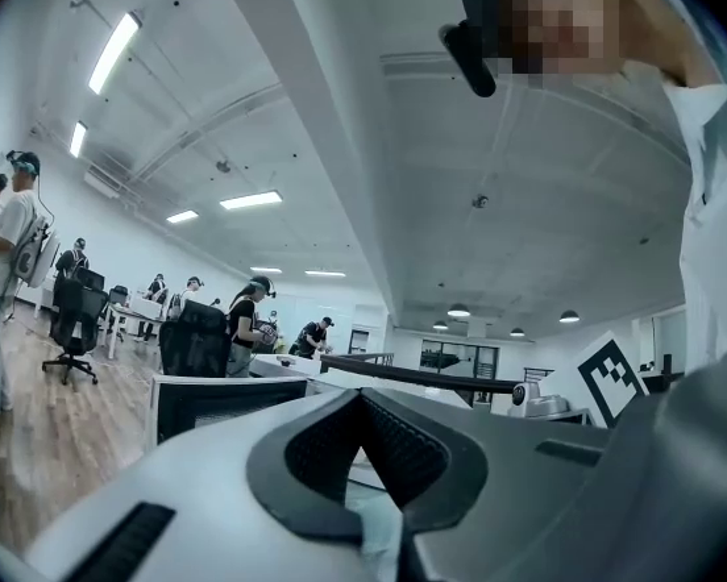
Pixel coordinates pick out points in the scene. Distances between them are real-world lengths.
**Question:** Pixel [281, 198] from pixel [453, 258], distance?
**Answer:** About 3.53 metres.

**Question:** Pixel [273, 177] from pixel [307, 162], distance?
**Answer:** About 0.76 metres.

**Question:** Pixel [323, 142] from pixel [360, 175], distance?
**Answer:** About 0.32 metres.

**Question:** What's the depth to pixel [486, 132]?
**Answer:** About 1.67 metres.

